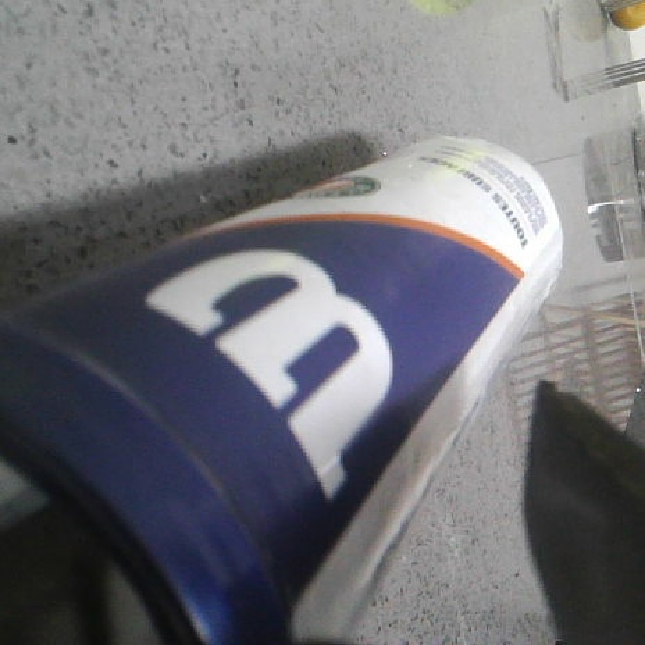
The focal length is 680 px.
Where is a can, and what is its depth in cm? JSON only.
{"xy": [246, 401], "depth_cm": 8.5}
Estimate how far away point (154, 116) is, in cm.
17.4
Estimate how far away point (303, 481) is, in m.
0.086
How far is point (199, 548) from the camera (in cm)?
7.2
